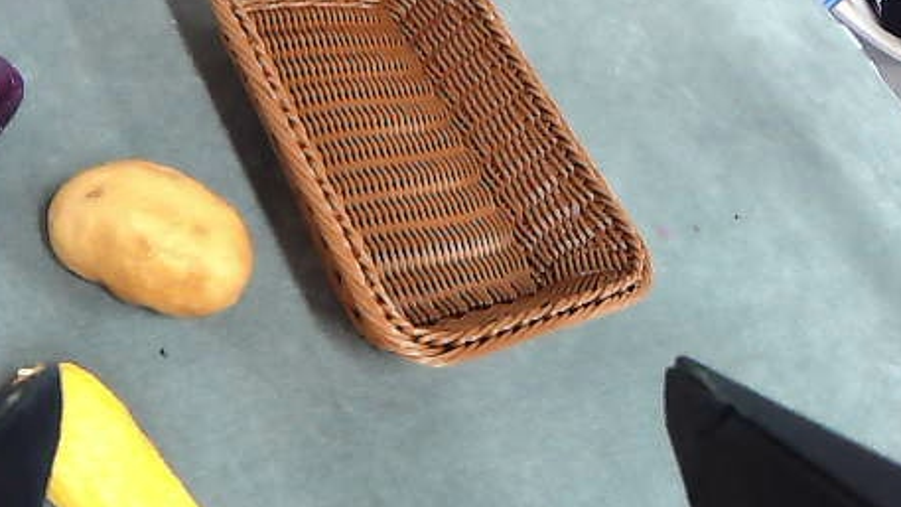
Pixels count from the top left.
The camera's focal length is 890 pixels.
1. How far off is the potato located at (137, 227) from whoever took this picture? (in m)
0.386 meters
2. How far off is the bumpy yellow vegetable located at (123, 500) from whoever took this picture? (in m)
0.332 meters
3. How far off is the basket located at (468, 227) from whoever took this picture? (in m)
0.543 meters
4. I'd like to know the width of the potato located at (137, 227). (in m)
0.062 meters
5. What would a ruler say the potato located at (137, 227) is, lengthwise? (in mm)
92 millimeters
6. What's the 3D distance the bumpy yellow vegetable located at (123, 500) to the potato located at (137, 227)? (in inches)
4.5 inches
